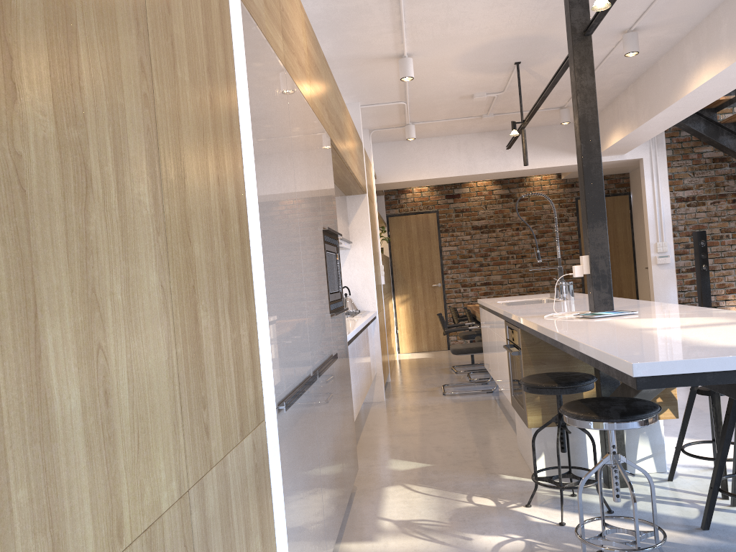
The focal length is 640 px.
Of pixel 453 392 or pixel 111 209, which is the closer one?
pixel 111 209

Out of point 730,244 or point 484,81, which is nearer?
point 484,81

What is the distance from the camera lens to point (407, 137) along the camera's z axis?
7.05m

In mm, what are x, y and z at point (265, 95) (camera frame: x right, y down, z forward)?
(-323, -601, 2008)

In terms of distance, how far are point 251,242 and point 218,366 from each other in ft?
1.49

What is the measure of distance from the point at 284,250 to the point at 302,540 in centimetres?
92

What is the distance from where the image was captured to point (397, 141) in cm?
796

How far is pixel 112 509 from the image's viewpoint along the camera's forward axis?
0.85 m

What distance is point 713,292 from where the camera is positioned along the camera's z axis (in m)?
7.68

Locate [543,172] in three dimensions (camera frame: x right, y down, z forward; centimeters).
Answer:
(226, -146, 819)

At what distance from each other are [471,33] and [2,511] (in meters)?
4.55

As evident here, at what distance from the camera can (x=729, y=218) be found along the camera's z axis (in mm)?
7655

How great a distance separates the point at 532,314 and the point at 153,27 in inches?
108

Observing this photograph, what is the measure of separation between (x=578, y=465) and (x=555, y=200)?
262 inches

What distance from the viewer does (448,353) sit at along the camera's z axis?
9.33m

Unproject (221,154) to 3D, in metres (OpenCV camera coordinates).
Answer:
(-0.34, -0.31, 1.48)

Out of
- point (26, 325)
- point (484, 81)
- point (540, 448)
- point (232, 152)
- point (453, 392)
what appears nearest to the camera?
point (26, 325)

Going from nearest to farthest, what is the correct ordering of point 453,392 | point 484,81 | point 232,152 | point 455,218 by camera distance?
1. point 232,152
2. point 484,81
3. point 453,392
4. point 455,218

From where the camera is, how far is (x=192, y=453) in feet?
3.77

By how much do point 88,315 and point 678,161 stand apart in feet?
26.7

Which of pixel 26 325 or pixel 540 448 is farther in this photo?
pixel 540 448

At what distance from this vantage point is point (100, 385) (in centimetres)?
85

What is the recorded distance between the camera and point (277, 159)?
2.10 metres
